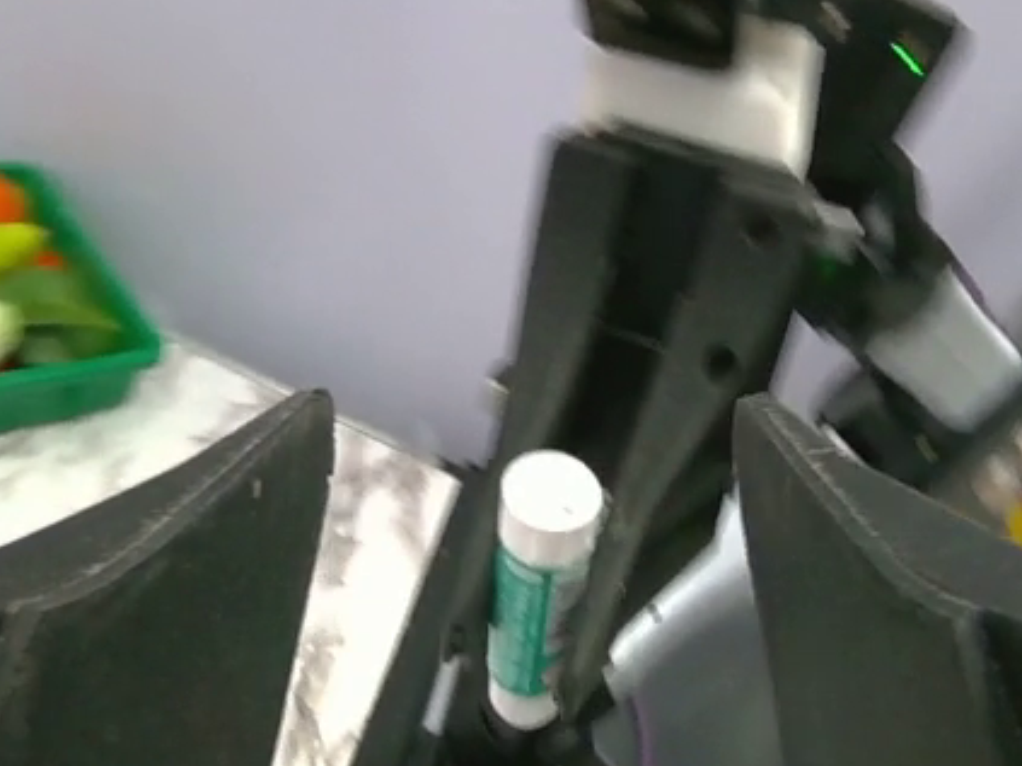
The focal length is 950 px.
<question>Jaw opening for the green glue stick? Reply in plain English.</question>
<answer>It's about 2 centimeters across.</answer>
